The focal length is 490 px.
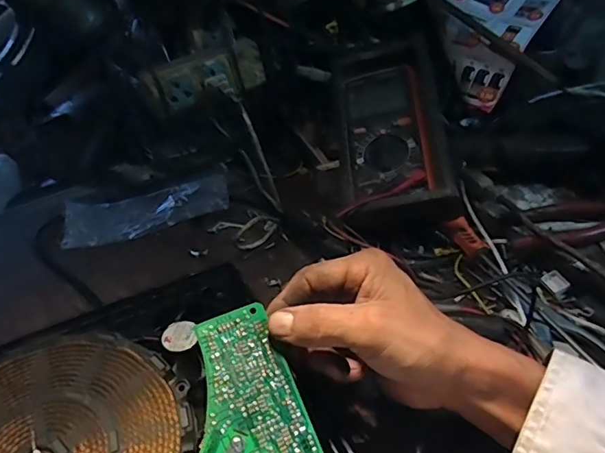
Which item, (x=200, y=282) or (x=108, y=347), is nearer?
(x=108, y=347)

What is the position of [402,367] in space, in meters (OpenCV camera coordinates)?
(0.056, 0.079, 0.273)

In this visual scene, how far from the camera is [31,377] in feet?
1.137

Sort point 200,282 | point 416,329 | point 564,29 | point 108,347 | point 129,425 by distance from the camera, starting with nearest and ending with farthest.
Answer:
point 416,329 < point 129,425 < point 108,347 < point 200,282 < point 564,29

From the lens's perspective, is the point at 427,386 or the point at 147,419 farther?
the point at 147,419

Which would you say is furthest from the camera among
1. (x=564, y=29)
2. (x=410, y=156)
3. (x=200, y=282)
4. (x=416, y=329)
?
(x=564, y=29)

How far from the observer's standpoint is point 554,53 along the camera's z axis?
631 millimetres

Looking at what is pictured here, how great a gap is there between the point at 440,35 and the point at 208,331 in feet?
1.744

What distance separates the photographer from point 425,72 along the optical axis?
52.3 centimetres

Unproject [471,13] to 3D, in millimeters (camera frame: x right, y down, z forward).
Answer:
(215, -271, 618)

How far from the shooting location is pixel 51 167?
1943 mm

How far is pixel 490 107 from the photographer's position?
569 millimetres

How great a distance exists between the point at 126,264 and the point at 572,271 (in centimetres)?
42.2

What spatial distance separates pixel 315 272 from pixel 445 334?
86mm

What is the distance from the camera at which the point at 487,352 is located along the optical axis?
11.07 inches

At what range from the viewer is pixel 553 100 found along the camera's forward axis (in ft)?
2.064

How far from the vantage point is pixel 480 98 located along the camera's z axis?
0.588 m

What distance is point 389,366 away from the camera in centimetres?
27.5

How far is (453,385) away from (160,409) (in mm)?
188

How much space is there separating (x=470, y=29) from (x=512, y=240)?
0.294m

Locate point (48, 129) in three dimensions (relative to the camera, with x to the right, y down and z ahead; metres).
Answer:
(-0.944, -0.362, 1.888)

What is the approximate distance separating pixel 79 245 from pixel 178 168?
17.2 cm

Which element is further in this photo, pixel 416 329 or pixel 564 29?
pixel 564 29
